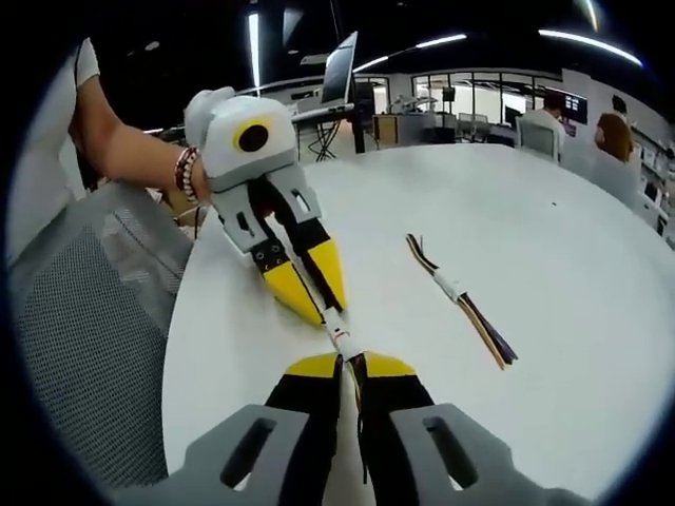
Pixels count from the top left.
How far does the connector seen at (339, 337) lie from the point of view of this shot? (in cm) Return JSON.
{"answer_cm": 14.5}
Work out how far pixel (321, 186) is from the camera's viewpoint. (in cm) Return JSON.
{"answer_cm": 40.8}
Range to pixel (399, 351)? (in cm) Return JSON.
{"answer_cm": 13.2}
